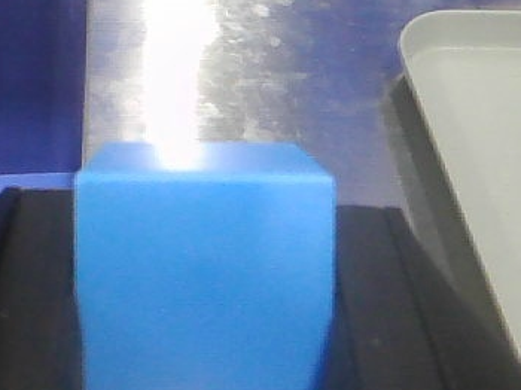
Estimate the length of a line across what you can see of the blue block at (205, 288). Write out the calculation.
Actual span ≈ 3.3 cm
Edge pixels: (78, 288), (332, 288)
Apparent span = 332 − 78 = 254 px
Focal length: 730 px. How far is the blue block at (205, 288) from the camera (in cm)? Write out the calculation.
Distance from the camera = focal length × actual span / apparent span = 730 × 3.3 / 254 = 9.5 cm
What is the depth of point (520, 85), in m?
0.348
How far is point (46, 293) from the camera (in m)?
0.092
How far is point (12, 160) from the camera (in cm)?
98.2
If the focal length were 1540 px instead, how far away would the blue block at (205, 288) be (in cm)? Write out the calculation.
Distance from the camera = focal length × actual span / apparent span = 1540 × 3.3 / 254 = 20.0 cm
